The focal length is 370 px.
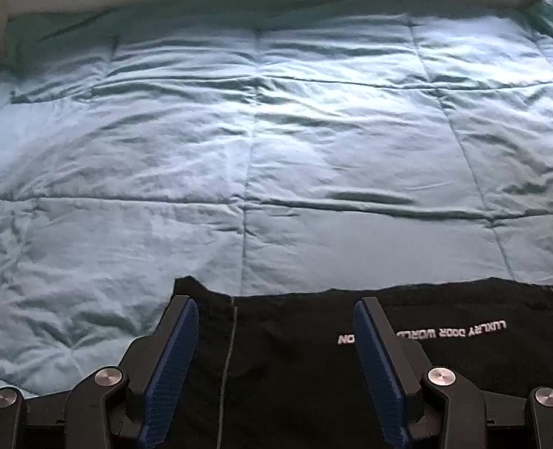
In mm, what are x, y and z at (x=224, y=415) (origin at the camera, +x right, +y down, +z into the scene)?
(-46, 171, 297)

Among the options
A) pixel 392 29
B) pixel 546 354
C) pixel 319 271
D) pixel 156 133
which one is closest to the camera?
pixel 546 354

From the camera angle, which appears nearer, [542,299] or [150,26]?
[542,299]

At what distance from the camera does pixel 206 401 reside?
30.5 centimetres

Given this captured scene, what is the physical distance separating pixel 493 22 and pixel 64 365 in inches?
44.62

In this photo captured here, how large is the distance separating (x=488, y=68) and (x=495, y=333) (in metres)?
0.642

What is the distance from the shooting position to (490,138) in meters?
0.586

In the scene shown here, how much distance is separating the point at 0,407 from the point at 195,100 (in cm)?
67.3

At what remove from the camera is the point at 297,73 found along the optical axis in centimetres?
71.3

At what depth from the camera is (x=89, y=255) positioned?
48.1 centimetres

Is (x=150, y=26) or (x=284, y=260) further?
(x=150, y=26)

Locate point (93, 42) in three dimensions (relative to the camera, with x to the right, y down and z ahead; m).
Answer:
(-0.491, -0.480, 0.817)

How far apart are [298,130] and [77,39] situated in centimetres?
70.3

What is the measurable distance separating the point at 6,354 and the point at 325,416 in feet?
1.371

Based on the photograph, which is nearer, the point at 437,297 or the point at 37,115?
the point at 437,297

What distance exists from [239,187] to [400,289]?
0.930ft

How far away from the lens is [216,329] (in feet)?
1.157

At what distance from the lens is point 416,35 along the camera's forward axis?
2.465 ft

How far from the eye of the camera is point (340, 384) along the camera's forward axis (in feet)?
0.994

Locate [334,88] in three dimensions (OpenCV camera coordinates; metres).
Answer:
(0.114, -0.266, 0.685)

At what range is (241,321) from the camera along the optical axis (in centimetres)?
36.1

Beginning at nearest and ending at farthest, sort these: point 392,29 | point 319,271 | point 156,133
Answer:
1. point 319,271
2. point 156,133
3. point 392,29

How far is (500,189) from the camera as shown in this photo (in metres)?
0.525
